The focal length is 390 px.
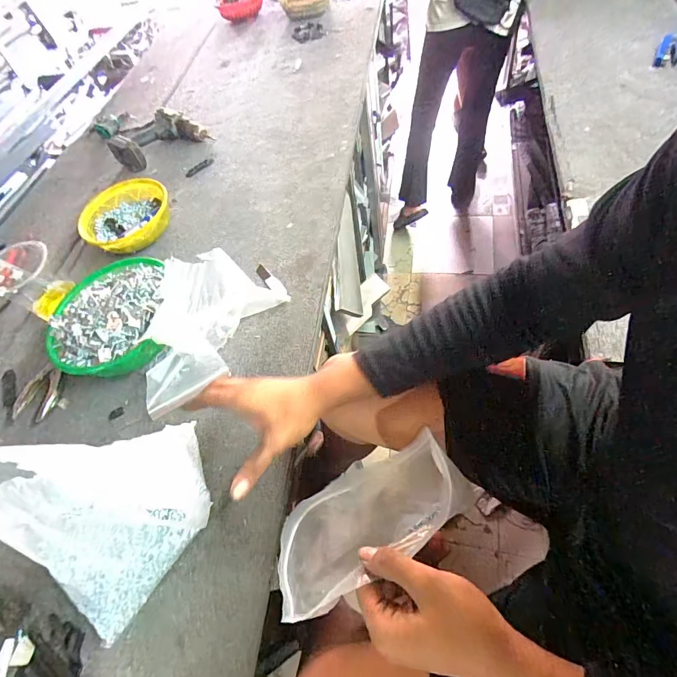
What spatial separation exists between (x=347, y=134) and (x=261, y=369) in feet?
2.197

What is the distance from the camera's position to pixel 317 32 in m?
1.156

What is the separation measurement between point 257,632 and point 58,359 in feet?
1.625

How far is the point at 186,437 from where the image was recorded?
21.95 inches

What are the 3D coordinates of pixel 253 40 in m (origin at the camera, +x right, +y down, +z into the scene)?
(-0.257, -0.899, 1.163)

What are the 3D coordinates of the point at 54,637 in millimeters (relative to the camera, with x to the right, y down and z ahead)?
(-351, 369, 476)

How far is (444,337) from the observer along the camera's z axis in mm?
433

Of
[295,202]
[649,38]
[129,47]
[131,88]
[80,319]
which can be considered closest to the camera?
[80,319]

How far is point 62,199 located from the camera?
98.6 centimetres

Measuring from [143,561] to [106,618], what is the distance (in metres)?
0.094

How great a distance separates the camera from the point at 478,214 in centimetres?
217.1

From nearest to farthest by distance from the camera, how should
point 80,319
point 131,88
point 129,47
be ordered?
point 80,319 → point 131,88 → point 129,47

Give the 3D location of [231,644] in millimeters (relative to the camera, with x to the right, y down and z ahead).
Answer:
(-127, 364, 460)

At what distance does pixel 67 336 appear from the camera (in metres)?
0.619

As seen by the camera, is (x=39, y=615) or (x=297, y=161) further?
(x=297, y=161)

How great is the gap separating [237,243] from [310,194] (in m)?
0.198

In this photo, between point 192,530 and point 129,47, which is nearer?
point 192,530

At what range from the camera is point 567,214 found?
0.824 m

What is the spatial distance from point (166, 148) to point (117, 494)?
864 mm

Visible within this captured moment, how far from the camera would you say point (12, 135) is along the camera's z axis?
1635 mm

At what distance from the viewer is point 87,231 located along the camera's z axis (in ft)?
2.636

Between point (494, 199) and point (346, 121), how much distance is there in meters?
1.440

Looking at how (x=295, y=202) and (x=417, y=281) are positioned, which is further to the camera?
(x=417, y=281)
